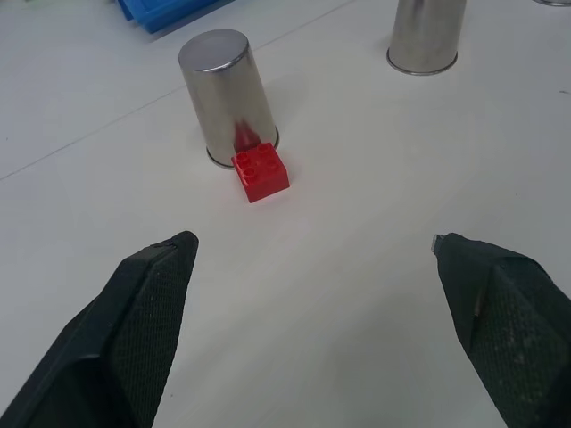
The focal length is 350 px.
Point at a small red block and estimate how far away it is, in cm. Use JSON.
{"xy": [262, 173], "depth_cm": 25.4}
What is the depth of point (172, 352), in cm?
8.3
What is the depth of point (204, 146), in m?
0.303
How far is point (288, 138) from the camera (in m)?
0.298
